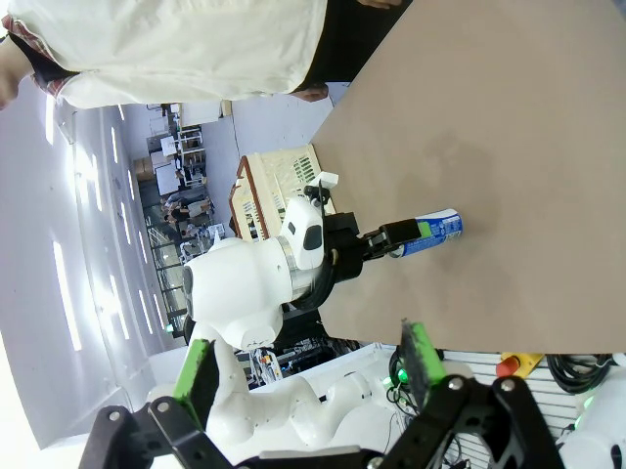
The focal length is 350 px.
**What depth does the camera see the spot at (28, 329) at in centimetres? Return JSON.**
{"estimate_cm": 198}

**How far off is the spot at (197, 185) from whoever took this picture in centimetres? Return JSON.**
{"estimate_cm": 554}

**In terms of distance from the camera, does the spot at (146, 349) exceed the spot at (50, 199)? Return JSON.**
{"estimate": true}

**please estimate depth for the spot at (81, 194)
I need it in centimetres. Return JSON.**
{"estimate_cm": 384}

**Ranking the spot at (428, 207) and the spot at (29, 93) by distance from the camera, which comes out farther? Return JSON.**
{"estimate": "spot at (29, 93)"}

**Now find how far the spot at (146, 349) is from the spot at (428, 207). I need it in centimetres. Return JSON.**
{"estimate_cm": 548}

